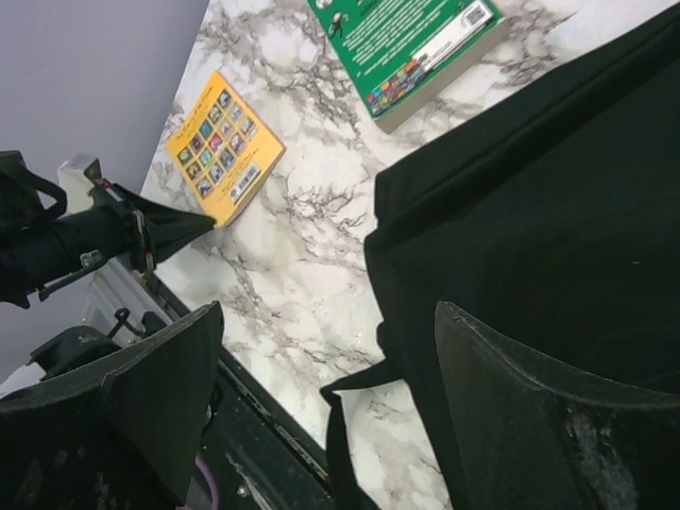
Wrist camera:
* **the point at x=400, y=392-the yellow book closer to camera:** point at x=400, y=392
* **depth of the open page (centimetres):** open page not visible
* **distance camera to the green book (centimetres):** 36
